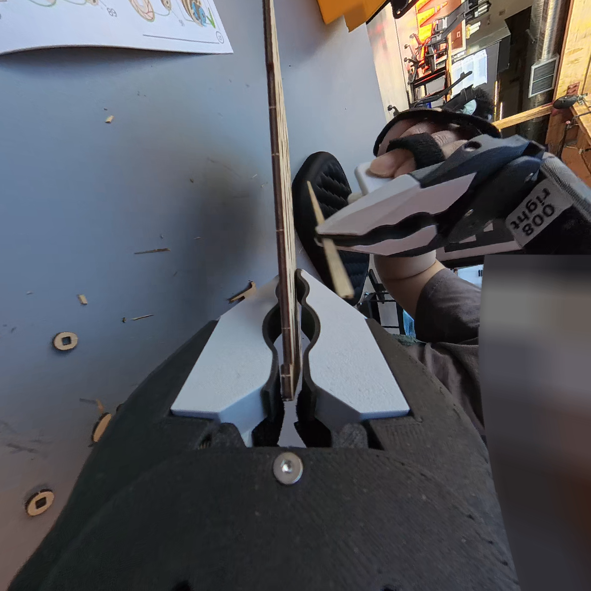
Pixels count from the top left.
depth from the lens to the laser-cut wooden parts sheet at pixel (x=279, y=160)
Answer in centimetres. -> 8.8 centimetres
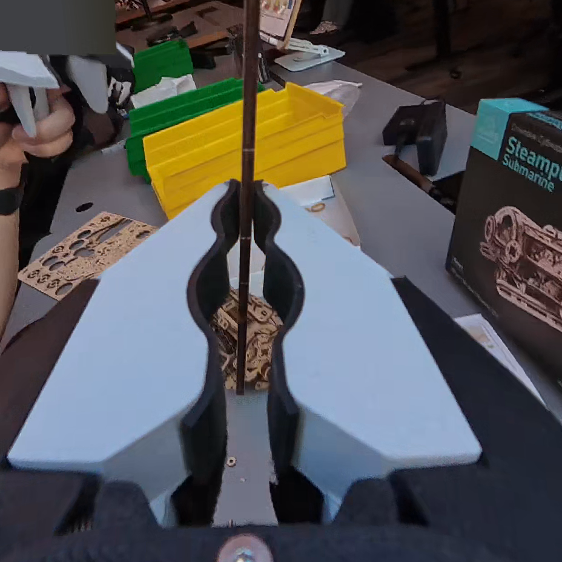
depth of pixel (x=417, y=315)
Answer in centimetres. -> 8.9 centimetres
